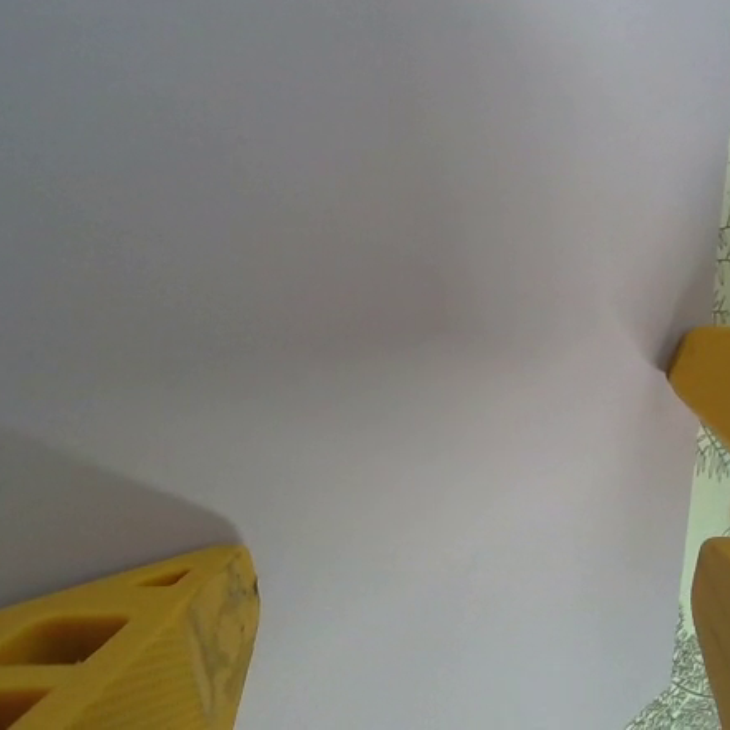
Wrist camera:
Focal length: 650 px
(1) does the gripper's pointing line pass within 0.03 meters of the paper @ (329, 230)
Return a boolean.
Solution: false
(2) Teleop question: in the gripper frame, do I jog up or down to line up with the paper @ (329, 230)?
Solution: up
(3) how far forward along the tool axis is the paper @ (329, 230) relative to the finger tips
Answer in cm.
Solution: about 2.0 centimeters
